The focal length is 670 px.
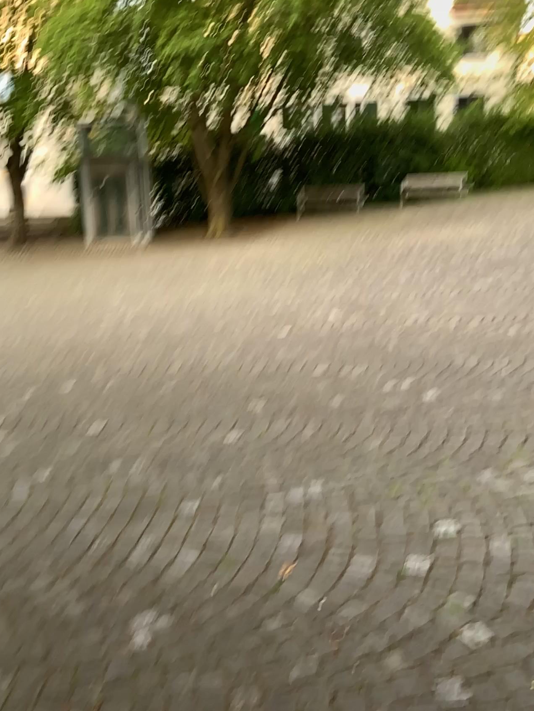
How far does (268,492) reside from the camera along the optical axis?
3436mm

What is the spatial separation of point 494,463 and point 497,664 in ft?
4.78

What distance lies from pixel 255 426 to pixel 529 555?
2.03m

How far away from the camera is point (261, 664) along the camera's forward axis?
90.2 inches

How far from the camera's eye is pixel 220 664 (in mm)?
2312

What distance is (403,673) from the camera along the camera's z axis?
7.17ft

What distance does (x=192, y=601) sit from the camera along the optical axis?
263cm

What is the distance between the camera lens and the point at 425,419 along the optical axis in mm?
4195

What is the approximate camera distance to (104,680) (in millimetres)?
2288

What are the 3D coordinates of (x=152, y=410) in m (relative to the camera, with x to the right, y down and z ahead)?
(-0.83, 0.40, 4.85)

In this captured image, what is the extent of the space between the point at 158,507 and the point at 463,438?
5.78ft

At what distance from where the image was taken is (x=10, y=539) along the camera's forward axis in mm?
3217

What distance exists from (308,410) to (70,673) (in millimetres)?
2528

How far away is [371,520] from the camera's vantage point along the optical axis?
3067 mm

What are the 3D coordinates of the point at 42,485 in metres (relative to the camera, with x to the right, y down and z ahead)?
(-1.25, 0.73, 3.75)

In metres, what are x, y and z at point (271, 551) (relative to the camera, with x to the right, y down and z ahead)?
(0.02, 0.85, 2.91)

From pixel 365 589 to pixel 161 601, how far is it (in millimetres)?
797
